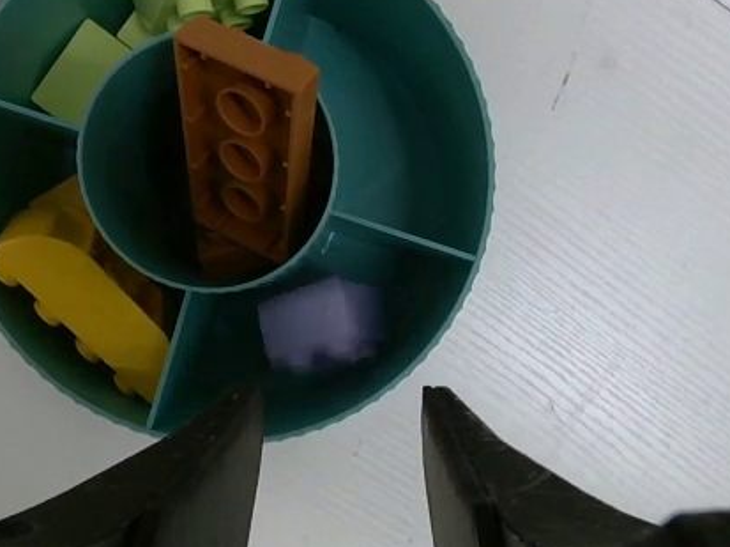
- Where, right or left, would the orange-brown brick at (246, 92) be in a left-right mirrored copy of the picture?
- Right.
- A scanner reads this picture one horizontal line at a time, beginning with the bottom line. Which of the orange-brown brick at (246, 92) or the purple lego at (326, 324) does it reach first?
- The purple lego.
